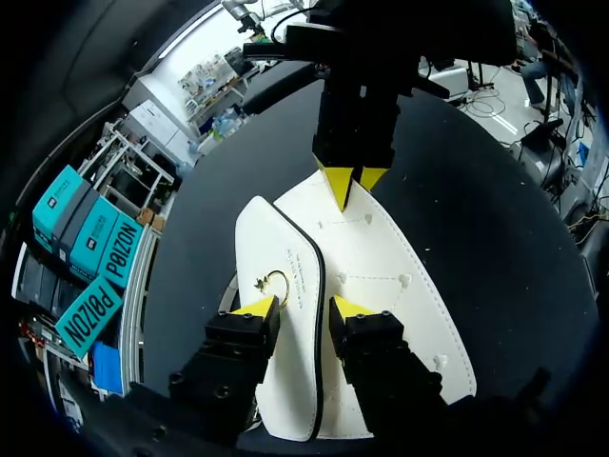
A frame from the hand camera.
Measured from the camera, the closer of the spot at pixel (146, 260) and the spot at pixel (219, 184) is the spot at pixel (219, 184).
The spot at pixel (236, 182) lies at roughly 355 mm from the camera.
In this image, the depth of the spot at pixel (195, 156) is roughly 3748 mm.
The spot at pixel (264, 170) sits 320 mm from the camera.
